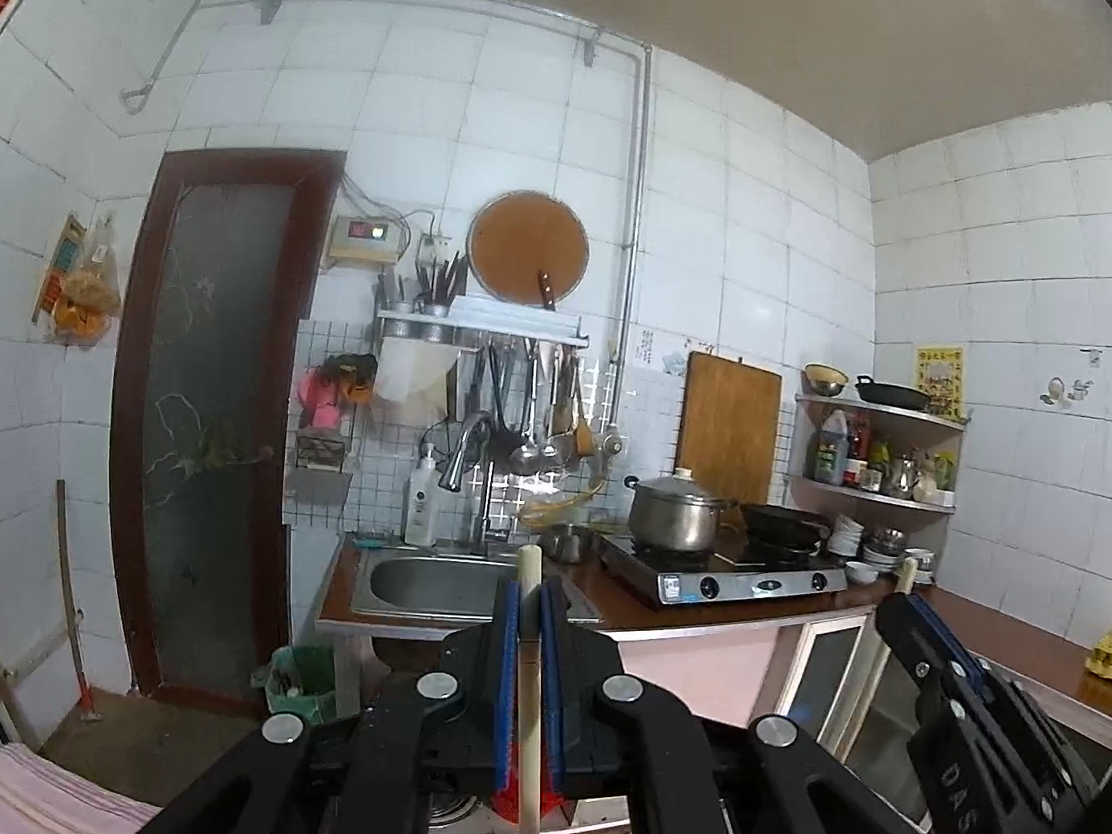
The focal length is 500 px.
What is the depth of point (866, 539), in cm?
167.9
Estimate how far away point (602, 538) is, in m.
1.42
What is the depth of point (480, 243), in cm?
133.5
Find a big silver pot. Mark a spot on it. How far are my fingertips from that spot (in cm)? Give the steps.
Where the fingertips would meet: pixel (526, 600), depth ≈ 13.1 cm
Big silver pot: pixel (672, 510), depth ≈ 118.1 cm
Ahead = object depth - fingertip depth = 118.1 - 13.1 = 105.0 cm
Right of the fingertips ≈ 35.8 cm
Down from the fingertips ≈ 6.3 cm
Total distance = √(ahead² + right² + down²) = √(105.0² + 35.8² + 6.3²) = 111.1 cm
